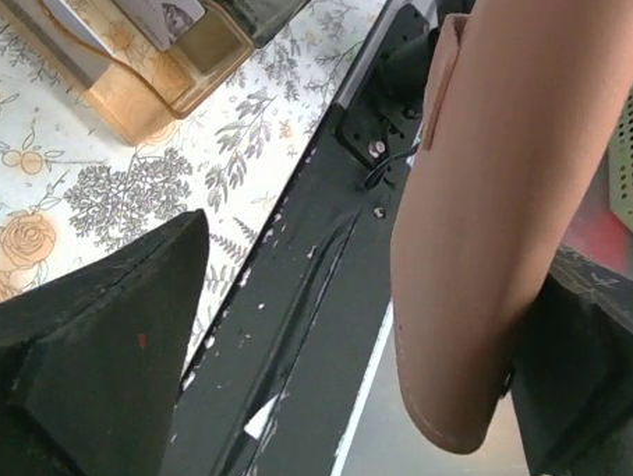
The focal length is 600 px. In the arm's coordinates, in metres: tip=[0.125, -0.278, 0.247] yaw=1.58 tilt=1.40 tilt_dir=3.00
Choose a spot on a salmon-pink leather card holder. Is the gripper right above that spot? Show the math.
Salmon-pink leather card holder: at (517, 159)
Where the gripper would land: (52, 342)
Error right in the image ~ -0.022 m (measured in the arm's xy plane; from this camera angle, the point appears right of the landing spot)
Error up in the image ~ -0.012 m (measured in the arm's xy plane; from this camera angle, the point appears above the landing spot)
Image right, in the arm's axes = (cos(yaw), sin(yaw)) = (cos(1.58), sin(1.58)) = (-0.009, 1.000)
Image up, in the arm's axes = (-sin(yaw), cos(yaw)) = (-1.000, -0.009)
Move = error right * image right + error up * image up = -0.022 * (-0.009, 1.000) + (-0.012) * (-1.000, -0.009) = (0.012, -0.022) m
New position = tip + move = (0.125, -0.278) + (0.012, -0.022) = (0.137, -0.300) m
Distance to move = sqrt(0.012**2 + (-0.022)**2) = 0.025 m
Lined up (within 0.02 m)? 0.025 >= 0.02, so no
